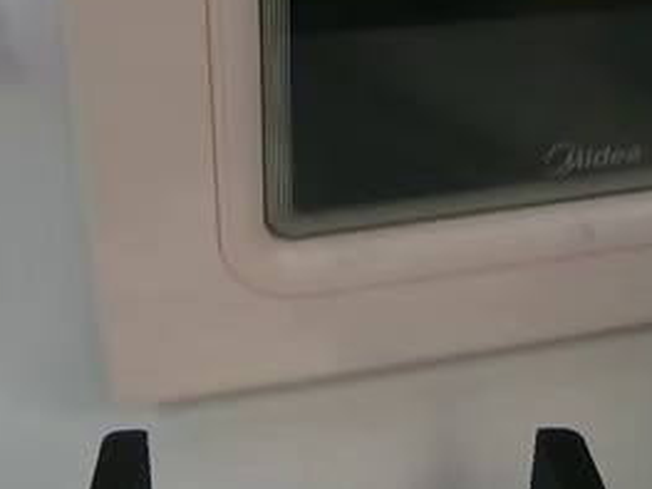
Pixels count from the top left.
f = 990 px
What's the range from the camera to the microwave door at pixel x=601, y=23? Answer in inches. 11.9 inches
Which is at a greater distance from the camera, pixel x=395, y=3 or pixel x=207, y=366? pixel x=207, y=366
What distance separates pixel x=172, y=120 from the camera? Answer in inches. 10.9 inches
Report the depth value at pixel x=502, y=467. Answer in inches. 13.5 inches
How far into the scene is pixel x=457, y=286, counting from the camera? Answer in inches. 13.4 inches
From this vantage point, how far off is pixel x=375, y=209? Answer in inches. 12.6 inches
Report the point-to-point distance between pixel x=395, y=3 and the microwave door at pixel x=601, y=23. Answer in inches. 2.7 inches
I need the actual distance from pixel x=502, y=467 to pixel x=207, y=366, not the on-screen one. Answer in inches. 4.1 inches
